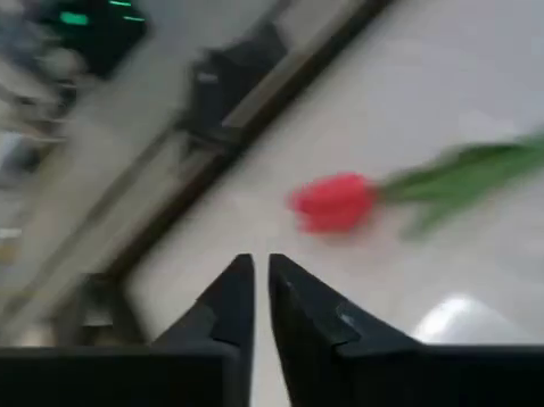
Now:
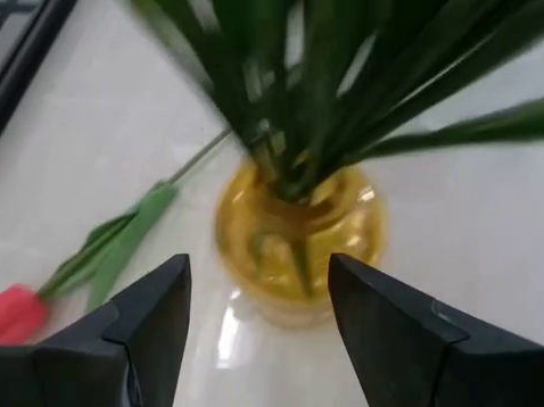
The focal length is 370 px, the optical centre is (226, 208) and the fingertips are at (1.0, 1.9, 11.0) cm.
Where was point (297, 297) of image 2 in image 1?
out of view
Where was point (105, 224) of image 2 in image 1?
[471, 145]
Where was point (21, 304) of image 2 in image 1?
[350, 193]
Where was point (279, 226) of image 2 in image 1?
out of view
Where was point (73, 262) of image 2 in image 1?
[415, 172]
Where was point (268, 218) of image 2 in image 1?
out of view
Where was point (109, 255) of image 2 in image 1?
[461, 181]
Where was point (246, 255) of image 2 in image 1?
out of view
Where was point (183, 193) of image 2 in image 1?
out of view
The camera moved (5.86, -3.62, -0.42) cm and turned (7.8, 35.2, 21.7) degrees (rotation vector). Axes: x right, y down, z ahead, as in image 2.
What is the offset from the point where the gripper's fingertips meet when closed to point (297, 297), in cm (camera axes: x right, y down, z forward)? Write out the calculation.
Match in image 1: out of view, so can't triangulate
Estimated depth ≈ 12.8 cm
Right of the camera = (x - centre x) · depth / focal length = (297 - 226) · 12.8 / 370 = 2.5 cm
Down from the camera = (y - centre y) · depth / focal length = (297 - 208) · 12.8 / 370 = 3.1 cm
Offset = (right, down, depth) - fingertips = (2.5, 3.1, 12.8) - (1.0, 1.9, 11.0) = (1.5, 1.2, 1.8) cm
Between the fingers? maybe
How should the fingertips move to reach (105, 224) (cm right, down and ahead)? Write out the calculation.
Match in image 1: (471, 145)
Lens distortion: small
Corrected for the turn = (471, 145) rotated by (-7.8, -35.2, -21.7) degrees = (194, 170)
Disparity in x = 194 - 105 = 89 px
Pixels from centre = 194 - 226 = -32 px
Depth = (focal length · move right - pixels from centre · move ahead) / disparity = (370 · 5.86 - (-32) · (-0.42)) / 89 = (2168.2 - 13.44) / 89 = 2154.76 / 89 = 24.2 cm
Right of the camera = (x - centre x) · depth / focal length = (105 - 226) · 24.2 / 370 = -7.9 cm
Down from the camera = (y - centre y) · depth / focal length = (224 - 208) · 24.2 / 370 = 1.0 cm
Offset = (right, down, depth) - fingertips = (-7.9, 1.0, 24.2) - (1.0, 1.9, 11.0) = (-8.9, -0.9, 13.2) cm
Between the fingers? no
